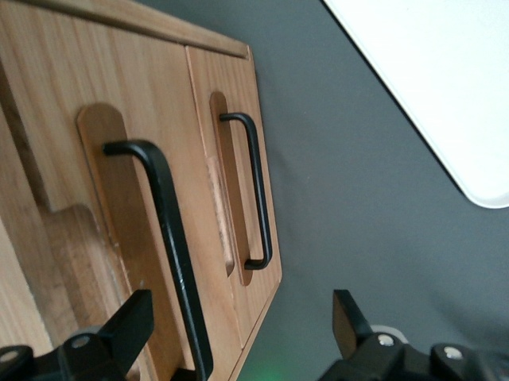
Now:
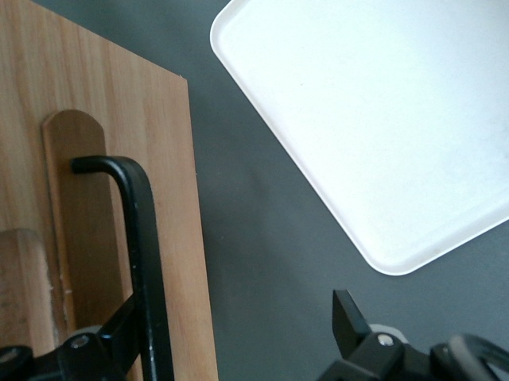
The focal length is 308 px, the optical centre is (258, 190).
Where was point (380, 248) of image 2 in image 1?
[479, 182]
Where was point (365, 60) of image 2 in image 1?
out of view
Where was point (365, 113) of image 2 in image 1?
[482, 39]
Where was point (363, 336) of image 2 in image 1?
on the gripper
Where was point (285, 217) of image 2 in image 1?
[377, 155]
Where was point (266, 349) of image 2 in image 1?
[350, 278]
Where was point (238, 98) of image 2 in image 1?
[329, 27]
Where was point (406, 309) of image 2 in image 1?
[498, 238]
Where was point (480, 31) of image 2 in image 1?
out of view
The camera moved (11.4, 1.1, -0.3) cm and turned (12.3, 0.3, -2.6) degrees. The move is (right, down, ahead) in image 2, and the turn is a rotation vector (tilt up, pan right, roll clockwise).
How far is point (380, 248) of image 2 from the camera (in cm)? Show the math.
In image 1: (479, 182)
Lens distortion: small
Without the rotation = (479, 182) rotated by (-12.3, -0.3, 2.6) degrees = (480, 259)
Parallax in x = 480 - 380 = 100 px
Pixels from centre = 480 - 258 = 222 px
Depth = (focal length * move right - pixels from centre * move ahead) / parallax = (308 * 11.4 - 222 * (-0.3)) / 100 = (3511.2 - (-66.6)) / 100 = 3577.8 / 100 = 35.8 cm
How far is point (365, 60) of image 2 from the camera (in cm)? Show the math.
In image 1: out of view, so can't triangulate
Depth ≈ 33.9 cm
